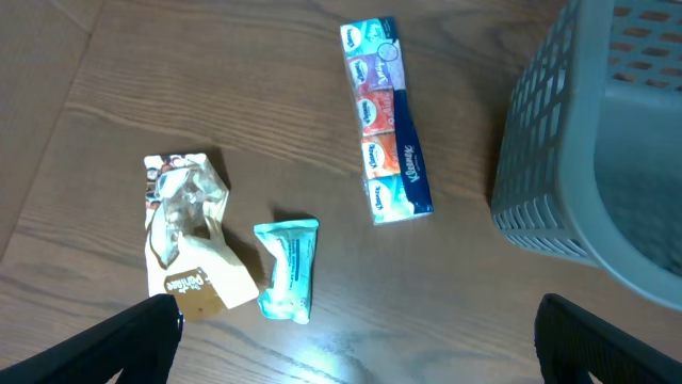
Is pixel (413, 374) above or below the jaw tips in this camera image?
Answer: below
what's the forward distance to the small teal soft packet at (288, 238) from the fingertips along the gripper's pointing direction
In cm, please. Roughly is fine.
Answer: 28
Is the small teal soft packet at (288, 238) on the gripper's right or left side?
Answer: left
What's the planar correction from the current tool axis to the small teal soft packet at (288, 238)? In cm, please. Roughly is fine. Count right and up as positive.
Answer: [-7, -16]
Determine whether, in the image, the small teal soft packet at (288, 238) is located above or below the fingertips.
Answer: above
